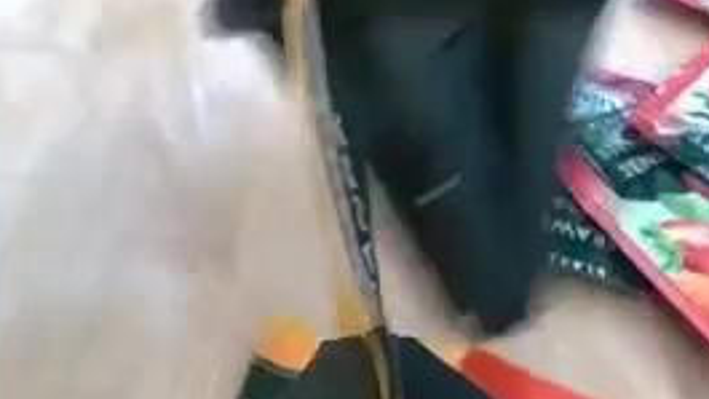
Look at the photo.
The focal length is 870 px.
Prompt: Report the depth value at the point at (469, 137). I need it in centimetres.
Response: 13.5 cm

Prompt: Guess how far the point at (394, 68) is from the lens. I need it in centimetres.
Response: 13.1 cm

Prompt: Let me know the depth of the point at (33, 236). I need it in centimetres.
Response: 19.1 cm

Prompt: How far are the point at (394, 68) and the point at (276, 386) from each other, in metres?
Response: 0.074 m

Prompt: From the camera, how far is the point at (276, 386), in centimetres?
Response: 17.3 cm

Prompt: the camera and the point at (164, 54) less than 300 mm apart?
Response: Yes

